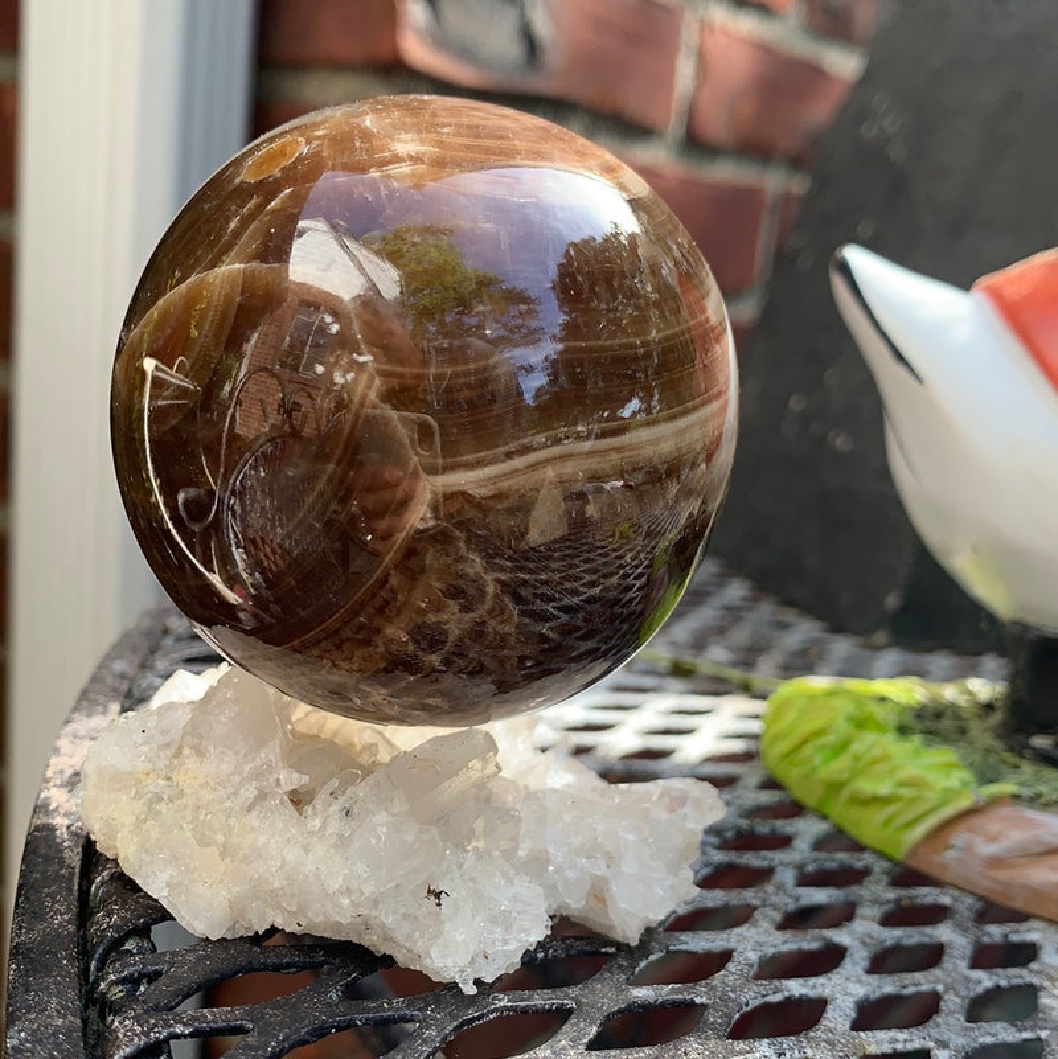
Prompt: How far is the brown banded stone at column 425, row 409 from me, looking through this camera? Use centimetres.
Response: About 20.9 cm

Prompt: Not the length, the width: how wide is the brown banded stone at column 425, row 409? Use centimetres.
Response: About 7.5 cm

